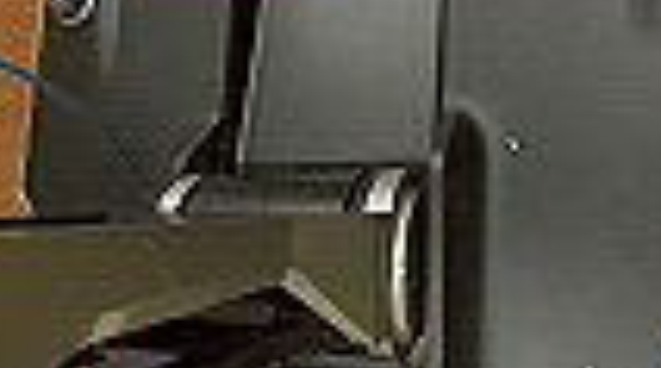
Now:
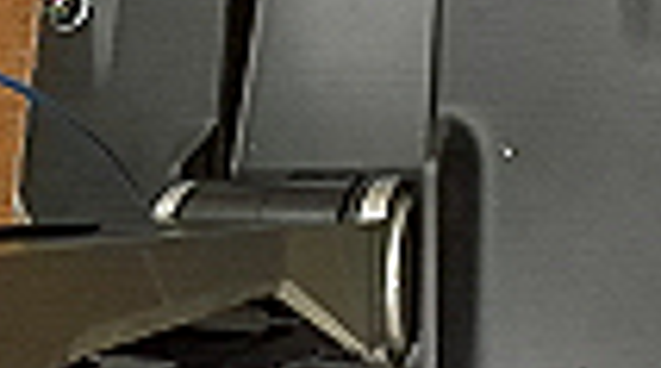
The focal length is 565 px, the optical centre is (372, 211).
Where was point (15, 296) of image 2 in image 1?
[18, 275]
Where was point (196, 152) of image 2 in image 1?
[202, 146]
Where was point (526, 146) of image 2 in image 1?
[533, 139]
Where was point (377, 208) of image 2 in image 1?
[383, 202]
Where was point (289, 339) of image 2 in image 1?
[295, 333]
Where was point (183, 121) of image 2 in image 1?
[189, 115]
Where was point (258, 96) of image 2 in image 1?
[264, 91]
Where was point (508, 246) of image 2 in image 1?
[514, 239]
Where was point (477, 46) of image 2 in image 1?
[483, 38]
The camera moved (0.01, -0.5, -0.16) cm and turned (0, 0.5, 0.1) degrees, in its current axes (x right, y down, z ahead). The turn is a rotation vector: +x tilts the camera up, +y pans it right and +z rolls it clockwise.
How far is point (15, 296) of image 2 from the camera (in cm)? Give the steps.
In image 1: (18, 275)
Lens distortion: small
Without the rotation = (18, 275) rotated by (0, -0.5, -0.1) degrees = (11, 276)
Shift in y = 276 - 296 = -20 px
Pixels from centre = 276 - 211 = 65 px
Depth = (focal length · move down - pixels from centre · move ahead) / shift = (565 · (-0.5) - 65 · (-0.16)) / (-20) = (-282.5 - (-10.4)) / (-20) = -272.1 / (-20) = 13.6 cm
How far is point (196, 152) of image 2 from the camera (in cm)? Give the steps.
In image 1: (202, 146)
Lens distortion: small
Without the rotation = (202, 146) rotated by (0, -0.5, -0.1) degrees = (196, 146)
Shift in y = 146 - 152 = -6 px, too small to triangulate
Depth by eye ≈ 48.3 cm
